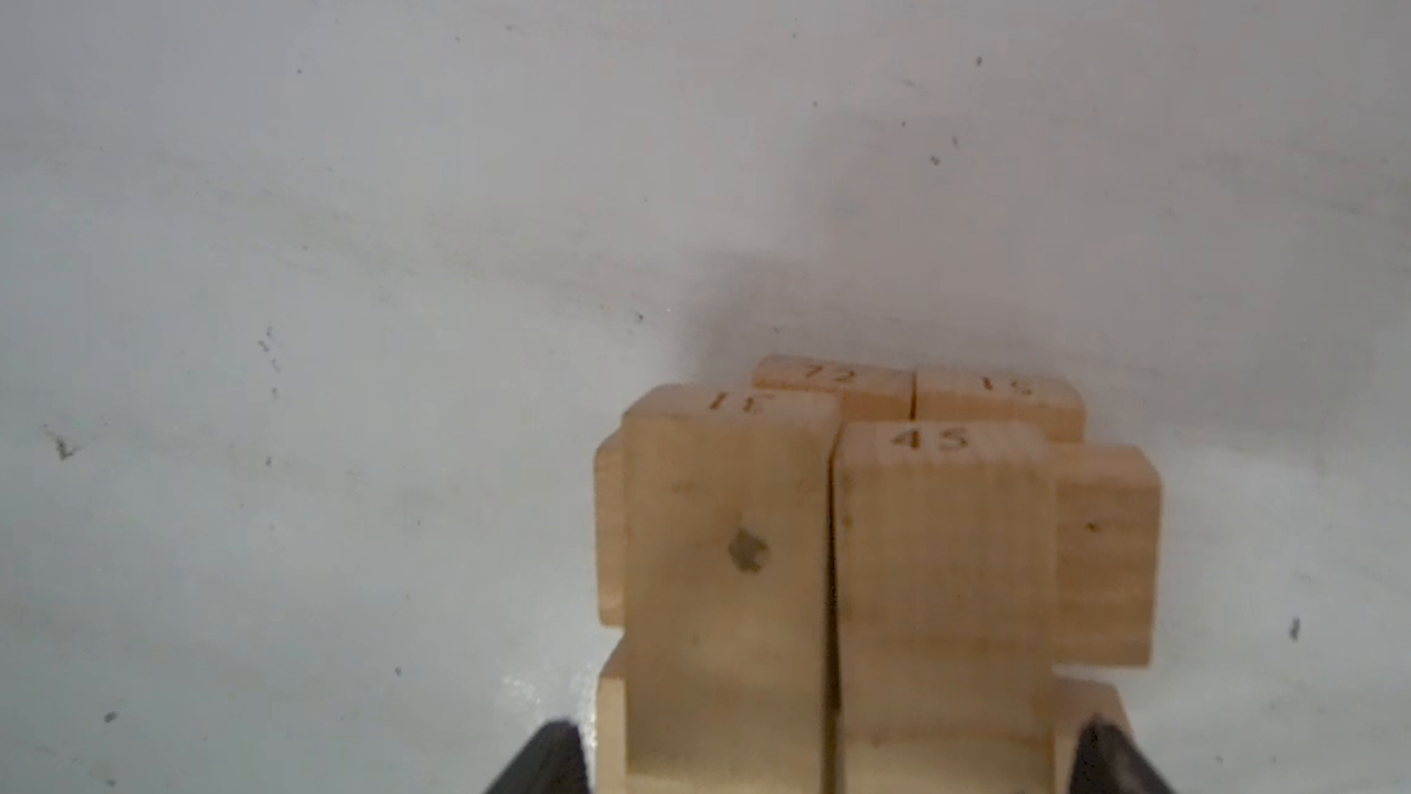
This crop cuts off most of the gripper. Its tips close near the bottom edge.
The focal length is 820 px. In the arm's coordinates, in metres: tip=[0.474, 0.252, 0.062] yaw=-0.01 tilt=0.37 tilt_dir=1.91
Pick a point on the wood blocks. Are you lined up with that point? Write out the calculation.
Wood blocks: pixel (947, 596)
Where the gripper would land: (815, 754)
Error right in the image ≈ 0.015 m
Error up in the image ≈ 0.019 m
Image right, in the arm's axes = (cos(yaw), sin(yaw)) = (cos(-0.01), sin(-0.01)) = (1.000, -0.010)
Image up, in the arm's axes = (-sin(yaw), cos(yaw)) = (0.010, 1.000)
Move = error right · image right + error up · image up = 0.015 · (1.000, -0.010) + 0.019 · (0.010, 1.000) = (0.015, 0.019) m
Goal = tip + move = (0.474, 0.252) + (0.015, 0.019) = (0.489, 0.271) m
Length of the move = √(0.015² + 0.019²) = 0.024 m
Lined up (within 0.02 m)? 0.024 ≥ 0.02, so no
